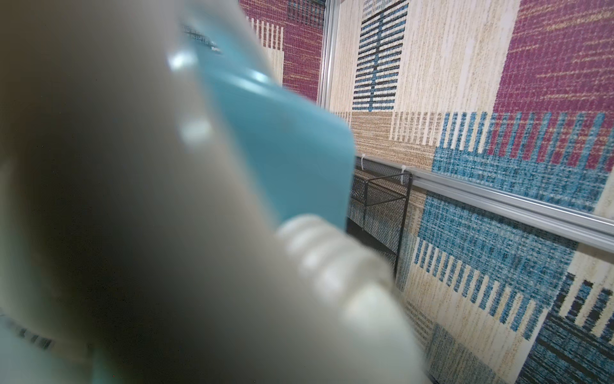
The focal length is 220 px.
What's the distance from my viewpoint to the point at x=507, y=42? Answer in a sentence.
The point at x=507, y=42 has a depth from the camera of 12.6 inches.
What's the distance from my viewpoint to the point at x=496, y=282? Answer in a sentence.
The point at x=496, y=282 has a depth from the camera of 14.4 inches.
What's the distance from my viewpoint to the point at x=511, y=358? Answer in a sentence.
The point at x=511, y=358 has a depth from the camera of 13.8 inches.
